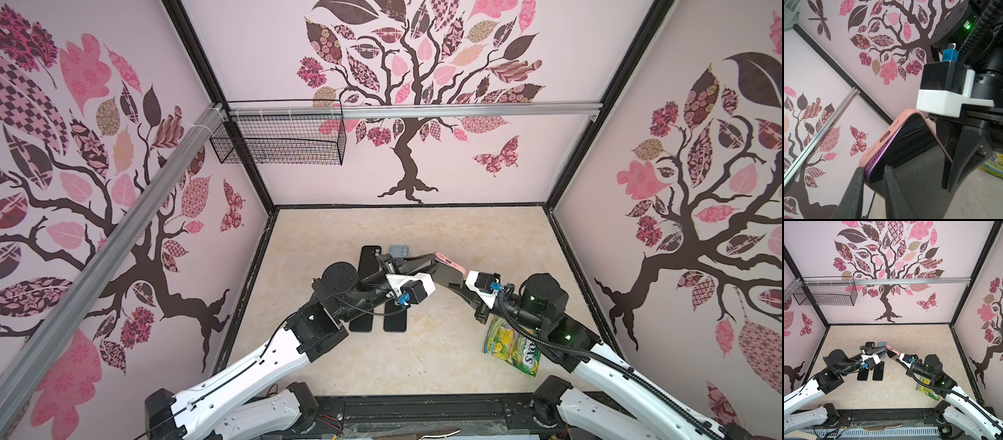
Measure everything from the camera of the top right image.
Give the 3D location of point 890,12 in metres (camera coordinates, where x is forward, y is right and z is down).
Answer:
(0.544, -0.019, -0.413)

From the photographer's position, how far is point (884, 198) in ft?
0.209

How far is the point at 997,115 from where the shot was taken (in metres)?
0.158

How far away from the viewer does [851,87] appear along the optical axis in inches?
33.79

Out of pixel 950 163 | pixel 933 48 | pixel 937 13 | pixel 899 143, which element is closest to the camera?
pixel 899 143

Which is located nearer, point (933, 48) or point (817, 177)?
point (933, 48)

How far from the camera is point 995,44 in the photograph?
19.4cm

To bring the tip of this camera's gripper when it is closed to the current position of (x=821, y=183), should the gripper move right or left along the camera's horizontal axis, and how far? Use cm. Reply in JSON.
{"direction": "left", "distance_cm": 32.6}

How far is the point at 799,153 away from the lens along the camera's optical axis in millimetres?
510

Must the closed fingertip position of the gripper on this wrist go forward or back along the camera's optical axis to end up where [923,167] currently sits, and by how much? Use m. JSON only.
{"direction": "forward", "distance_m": 0.035}

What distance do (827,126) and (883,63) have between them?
465 millimetres

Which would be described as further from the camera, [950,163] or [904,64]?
[904,64]

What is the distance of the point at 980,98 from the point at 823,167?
66.6cm

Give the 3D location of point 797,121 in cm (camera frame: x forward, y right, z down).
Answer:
(53.9, -47.7, 5.5)

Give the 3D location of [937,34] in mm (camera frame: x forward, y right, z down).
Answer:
(194, 64, -106)

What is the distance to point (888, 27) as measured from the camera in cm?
58.4

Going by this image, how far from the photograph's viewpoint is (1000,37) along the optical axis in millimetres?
189

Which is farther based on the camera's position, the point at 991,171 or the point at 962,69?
the point at 991,171

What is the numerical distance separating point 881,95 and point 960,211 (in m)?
0.655

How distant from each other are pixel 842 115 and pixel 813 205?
0.434 m

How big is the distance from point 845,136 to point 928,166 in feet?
2.204

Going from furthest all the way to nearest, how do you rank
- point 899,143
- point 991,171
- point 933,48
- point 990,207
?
point 991,171 → point 990,207 → point 933,48 → point 899,143

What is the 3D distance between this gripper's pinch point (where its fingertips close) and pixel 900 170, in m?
0.025

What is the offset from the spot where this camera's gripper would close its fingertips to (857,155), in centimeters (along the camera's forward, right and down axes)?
(64.0, -20.5, 21.6)

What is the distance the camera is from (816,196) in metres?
0.514

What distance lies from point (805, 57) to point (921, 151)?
858mm

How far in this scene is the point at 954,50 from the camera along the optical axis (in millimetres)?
127
